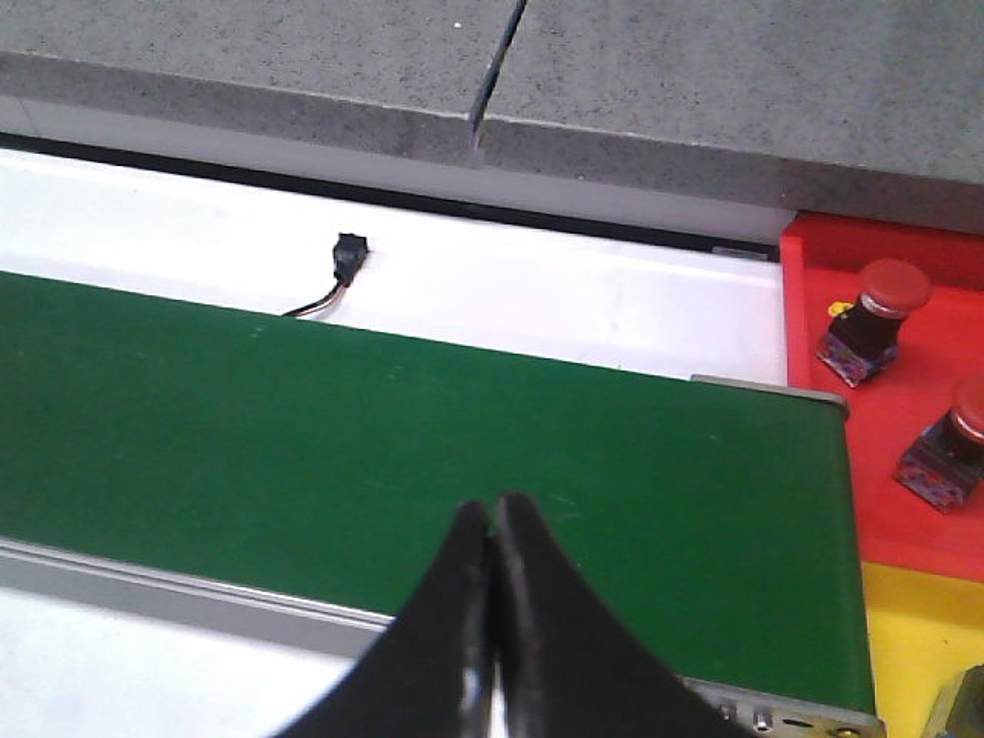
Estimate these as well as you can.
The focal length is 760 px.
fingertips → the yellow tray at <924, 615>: 35.3 centimetres
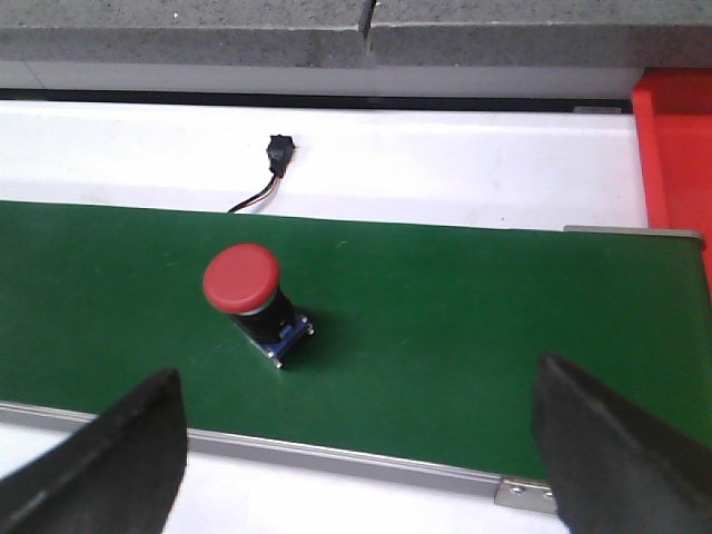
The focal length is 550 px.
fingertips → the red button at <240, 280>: 14.5 centimetres
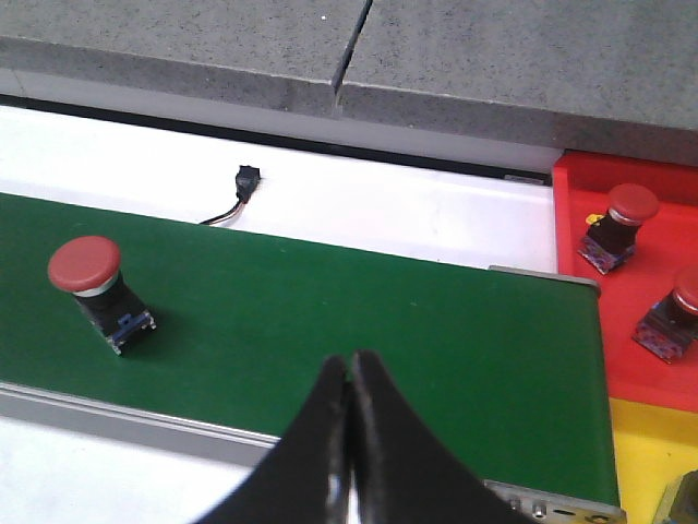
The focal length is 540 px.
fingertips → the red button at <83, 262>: 23.3 centimetres
